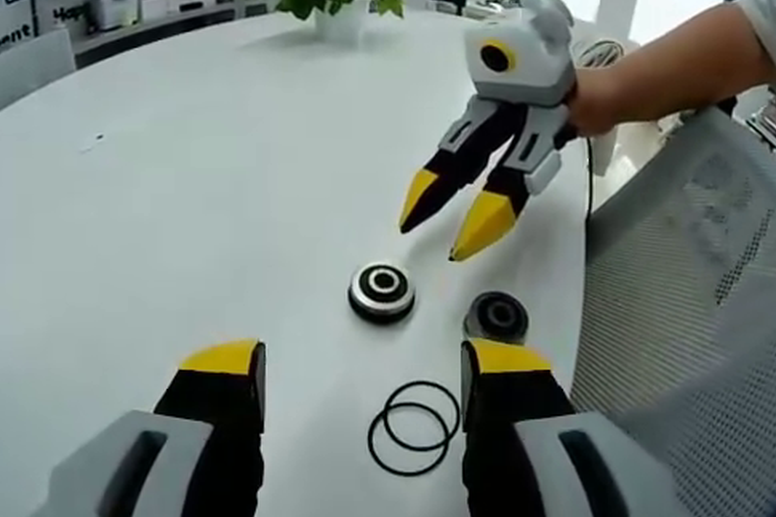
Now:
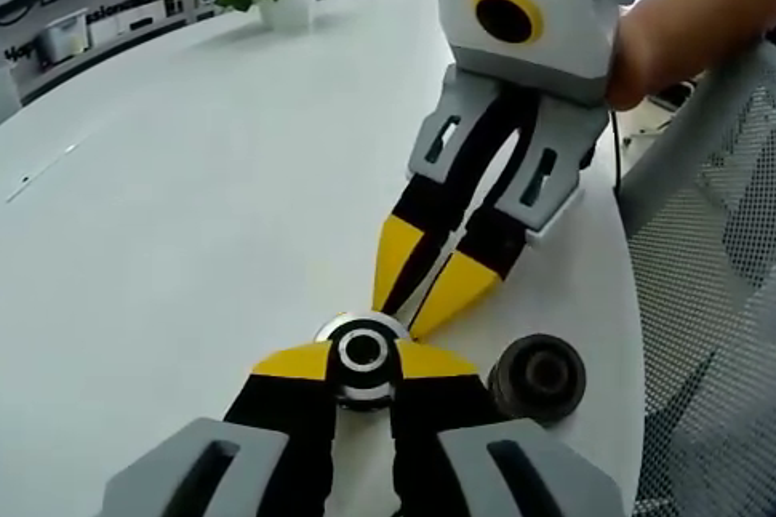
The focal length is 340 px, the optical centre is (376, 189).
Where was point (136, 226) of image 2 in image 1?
[219, 188]
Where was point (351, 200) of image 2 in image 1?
[386, 194]
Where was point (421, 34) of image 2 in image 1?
[456, 66]
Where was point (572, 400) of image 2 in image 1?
[519, 331]
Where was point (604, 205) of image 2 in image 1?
[573, 227]
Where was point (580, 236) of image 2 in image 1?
[547, 244]
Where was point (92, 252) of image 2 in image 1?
[178, 202]
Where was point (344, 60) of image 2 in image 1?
[388, 81]
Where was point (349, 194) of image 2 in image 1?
[386, 189]
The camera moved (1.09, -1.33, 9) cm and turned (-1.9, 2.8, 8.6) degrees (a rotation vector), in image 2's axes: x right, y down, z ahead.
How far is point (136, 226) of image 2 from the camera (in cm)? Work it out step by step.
Match in image 1: (219, 188)
Lens distortion: too large to triangulate
Depth ≈ 19.9 cm
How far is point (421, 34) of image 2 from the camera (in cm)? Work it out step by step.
Match in image 1: (456, 66)
Lens distortion: too large to triangulate
Depth ≈ 62.9 cm
